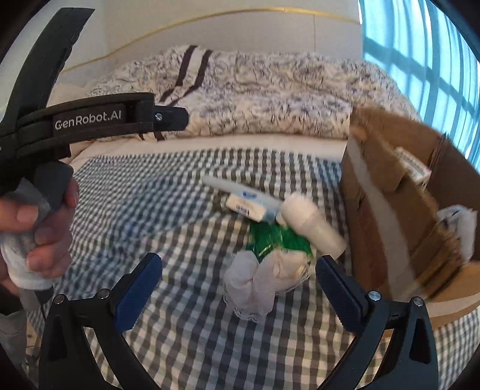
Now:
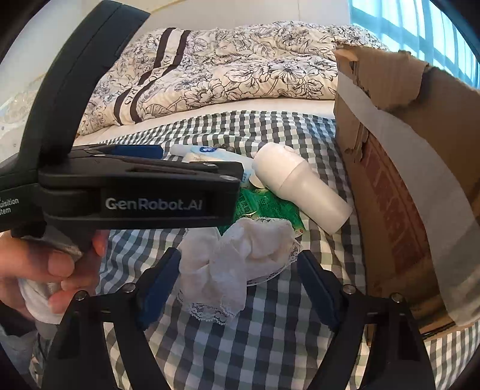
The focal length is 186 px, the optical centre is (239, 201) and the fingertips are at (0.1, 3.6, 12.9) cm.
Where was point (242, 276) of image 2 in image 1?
[272, 289]
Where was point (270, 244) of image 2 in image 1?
[291, 268]
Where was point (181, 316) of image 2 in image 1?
[224, 317]
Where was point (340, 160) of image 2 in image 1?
[342, 203]
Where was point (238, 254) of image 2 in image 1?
[272, 275]
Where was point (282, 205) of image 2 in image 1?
[298, 238]
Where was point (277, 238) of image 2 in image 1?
[296, 264]
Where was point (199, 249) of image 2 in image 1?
[244, 271]
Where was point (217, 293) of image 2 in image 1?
[256, 301]
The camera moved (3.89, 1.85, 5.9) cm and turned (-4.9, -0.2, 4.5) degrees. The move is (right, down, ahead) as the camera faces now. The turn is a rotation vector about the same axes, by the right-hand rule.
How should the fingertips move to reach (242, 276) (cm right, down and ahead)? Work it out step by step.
Same point in image 1: (272, 289)
Lens distortion: too large to triangulate
Depth ≈ 11.2 cm
Right of the camera ≈ 0.2 cm
Down from the camera ≈ 4.8 cm
Offset = (right, down, depth) − fingertips = (0.2, 4.8, 11.2) − (0.1, 3.6, 12.9) = (0.1, 1.2, -1.7) cm
Between the fingers? yes
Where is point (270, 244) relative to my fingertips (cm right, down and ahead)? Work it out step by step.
Same point in image 1: (291, 268)
Lens distortion: too large to triangulate
Depth ≈ 12.1 cm
Right of the camera = (x − centre x) × depth / focal length = (270 − 239) × 12.1 / 186 = 2.0 cm
Down from the camera = (y − centre y) × depth / focal length = (244 − 201) × 12.1 / 186 = 2.8 cm
Offset = (right, down, depth) − fingertips = (2.0, 2.8, 12.1) − (0.1, 3.6, 12.9) = (1.9, -0.8, -0.8) cm
Between the fingers? yes
